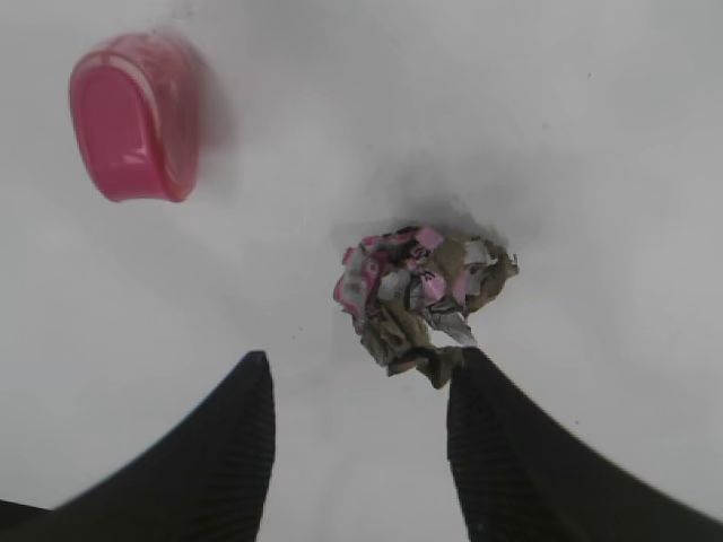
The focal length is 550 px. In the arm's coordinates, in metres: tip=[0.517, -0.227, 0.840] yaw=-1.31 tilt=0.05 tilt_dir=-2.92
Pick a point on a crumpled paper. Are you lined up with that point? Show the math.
Crumpled paper: at (420, 295)
Going straight down, the gripper lands at: (356, 292)
Error right in the image ≈ 0.019 m
Error up in the image ≈ -0.006 m
Image right, in the arm's axes = (cos(yaw), sin(yaw)) = (cos(-1.31), sin(-1.31)) = (0.258, -0.966)
Image up, in the arm's axes = (-sin(yaw), cos(yaw)) = (0.966, 0.258)
Move = error right × image right + error up × image up = 0.019 × (0.258, -0.966) + (-0.006) × (0.966, 0.258) = (-0.001, -0.020) m
New position = tip + move = (0.517, -0.227) + (-0.001, -0.020) = (0.516, -0.247) m
Length of the move = √((-0.001)² + (-0.020)²) = 0.02002 m
Lined up (within 0.02 m)? 0.02002 ≥ 0.02, so no
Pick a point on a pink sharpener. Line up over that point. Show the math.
Pink sharpener: at (138, 116)
Going straight down, the gripper lands at: (356, 292)
Error right in the image ≈ -0.046 m
Error up in the image ≈ 0.048 m
Image right, in the arm's axes = (cos(yaw), sin(yaw)) = (cos(-1.31), sin(-1.31)) = (0.258, -0.966)
Image up, in the arm's axes = (-sin(yaw), cos(yaw)) = (0.966, 0.258)
Move = error right × image right + error up × image up = -0.046 × (0.258, -0.966) + 0.048 × (0.966, 0.258) = (0.035, 0.057) m
New position = tip + move = (0.517, -0.227) + (0.035, 0.057) = (0.552, -0.170) m
Length of the move = √(0.035² + 0.057²) = 0.067 m
Already lined up (within 0.02 m)? 0.067 ≥ 0.02, so no
